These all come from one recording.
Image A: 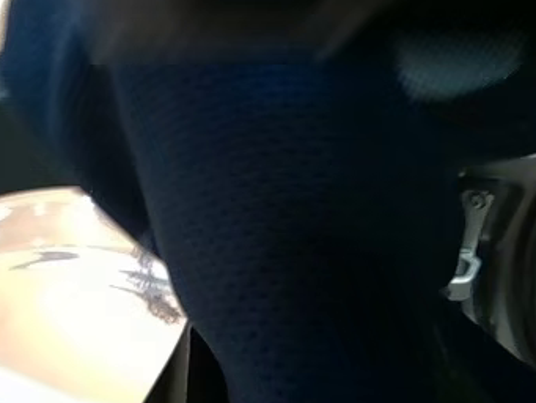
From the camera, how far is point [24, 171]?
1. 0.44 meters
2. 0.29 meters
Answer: 2
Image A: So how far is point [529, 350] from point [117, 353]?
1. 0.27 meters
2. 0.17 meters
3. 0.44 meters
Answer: 1
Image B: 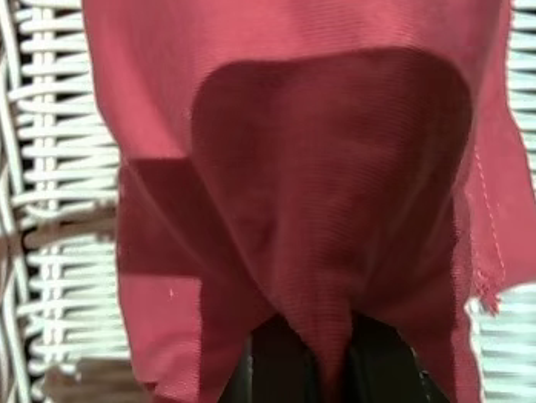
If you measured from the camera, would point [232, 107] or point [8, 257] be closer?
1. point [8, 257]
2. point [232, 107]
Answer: 2
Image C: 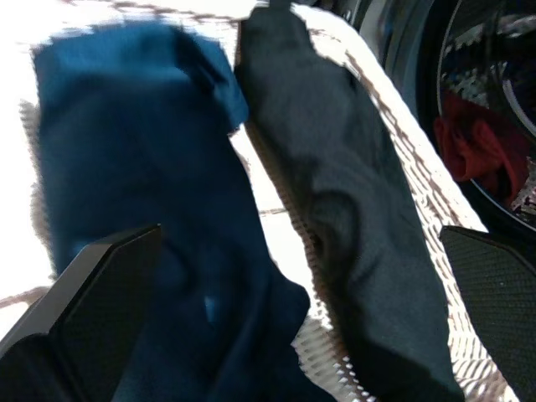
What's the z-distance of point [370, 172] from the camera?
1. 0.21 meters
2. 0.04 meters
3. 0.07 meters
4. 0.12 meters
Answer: 1
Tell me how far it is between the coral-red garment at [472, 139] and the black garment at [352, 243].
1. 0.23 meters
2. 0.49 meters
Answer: 1
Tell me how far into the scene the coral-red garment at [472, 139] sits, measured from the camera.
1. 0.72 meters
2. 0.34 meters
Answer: 2
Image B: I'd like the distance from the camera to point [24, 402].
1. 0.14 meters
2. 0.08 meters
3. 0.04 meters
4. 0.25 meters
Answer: 1
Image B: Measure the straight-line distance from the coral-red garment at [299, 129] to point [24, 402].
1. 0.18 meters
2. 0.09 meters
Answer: 2
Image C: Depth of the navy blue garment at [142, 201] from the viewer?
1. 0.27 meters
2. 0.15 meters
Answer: 2
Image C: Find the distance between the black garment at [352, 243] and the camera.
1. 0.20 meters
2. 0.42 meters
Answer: 1
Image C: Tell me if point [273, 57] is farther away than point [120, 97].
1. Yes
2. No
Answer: 1
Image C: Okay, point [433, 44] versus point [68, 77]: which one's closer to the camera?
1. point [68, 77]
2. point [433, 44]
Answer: 1
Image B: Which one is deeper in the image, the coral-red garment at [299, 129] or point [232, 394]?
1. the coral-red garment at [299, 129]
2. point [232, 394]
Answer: 1
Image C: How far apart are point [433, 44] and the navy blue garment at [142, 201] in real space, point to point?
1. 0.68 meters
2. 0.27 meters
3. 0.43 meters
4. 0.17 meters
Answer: 2
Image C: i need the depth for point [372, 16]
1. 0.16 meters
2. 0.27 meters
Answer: 2
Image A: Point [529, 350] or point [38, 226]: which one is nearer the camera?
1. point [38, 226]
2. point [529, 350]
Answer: 1
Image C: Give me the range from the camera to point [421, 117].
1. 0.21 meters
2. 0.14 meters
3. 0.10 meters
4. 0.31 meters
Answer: 4
